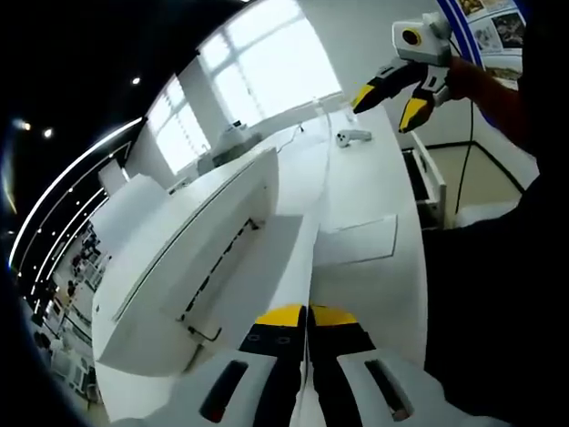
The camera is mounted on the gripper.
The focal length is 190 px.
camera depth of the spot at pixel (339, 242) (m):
0.22
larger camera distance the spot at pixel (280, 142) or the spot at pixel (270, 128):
spot at pixel (270, 128)
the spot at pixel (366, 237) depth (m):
0.19
